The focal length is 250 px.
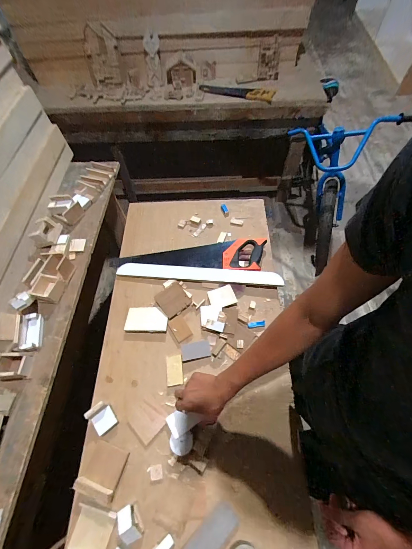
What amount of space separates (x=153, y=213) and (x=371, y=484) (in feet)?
2.982

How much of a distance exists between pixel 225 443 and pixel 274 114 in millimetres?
1510

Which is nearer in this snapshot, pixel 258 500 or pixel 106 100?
pixel 258 500

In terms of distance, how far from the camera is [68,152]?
1.092m

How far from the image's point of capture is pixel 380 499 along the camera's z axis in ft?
1.242

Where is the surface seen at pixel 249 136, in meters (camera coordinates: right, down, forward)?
(0.255, -0.810, 1.444)

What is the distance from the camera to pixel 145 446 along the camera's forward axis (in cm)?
59.2

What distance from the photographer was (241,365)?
0.505 m

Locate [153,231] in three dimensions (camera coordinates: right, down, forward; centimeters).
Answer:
(-18.5, -15.2, 87.2)

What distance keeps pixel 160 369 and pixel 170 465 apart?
0.216 meters

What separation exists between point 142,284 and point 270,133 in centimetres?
121.0

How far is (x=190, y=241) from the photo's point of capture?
86.7 centimetres

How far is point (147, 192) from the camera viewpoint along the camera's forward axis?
2085 millimetres

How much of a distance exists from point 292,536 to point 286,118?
1629 millimetres

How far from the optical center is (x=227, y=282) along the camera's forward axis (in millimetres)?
752

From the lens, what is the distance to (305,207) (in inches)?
77.81

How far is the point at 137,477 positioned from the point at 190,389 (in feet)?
0.783

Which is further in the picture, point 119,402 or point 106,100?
point 106,100

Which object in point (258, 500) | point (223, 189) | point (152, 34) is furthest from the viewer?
point (223, 189)

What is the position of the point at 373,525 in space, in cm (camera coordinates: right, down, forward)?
(27.2, 40.8, 39.9)

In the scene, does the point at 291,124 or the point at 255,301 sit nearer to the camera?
the point at 255,301

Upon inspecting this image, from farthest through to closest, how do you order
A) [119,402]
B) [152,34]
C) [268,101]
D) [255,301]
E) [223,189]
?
[223,189], [152,34], [268,101], [255,301], [119,402]

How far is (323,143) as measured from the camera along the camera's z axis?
4.563 ft
